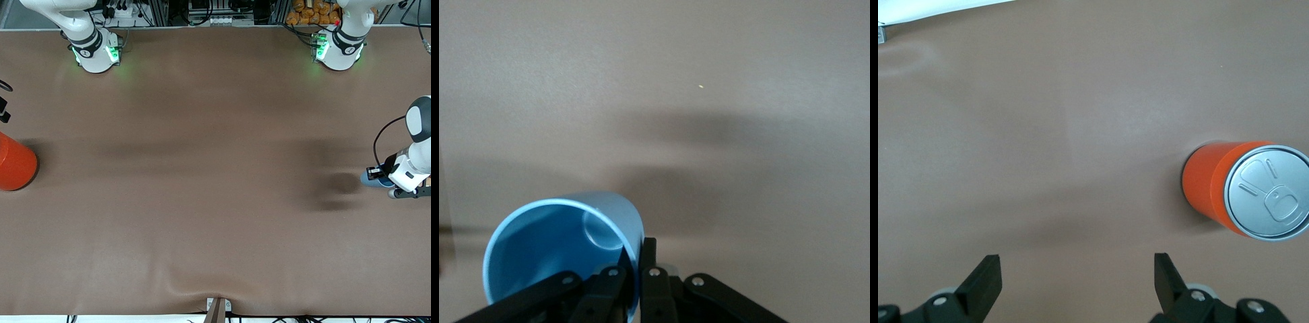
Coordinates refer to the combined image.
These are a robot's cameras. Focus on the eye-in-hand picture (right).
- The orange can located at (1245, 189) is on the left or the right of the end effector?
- right
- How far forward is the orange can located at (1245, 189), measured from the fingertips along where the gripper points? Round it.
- 0.27 m
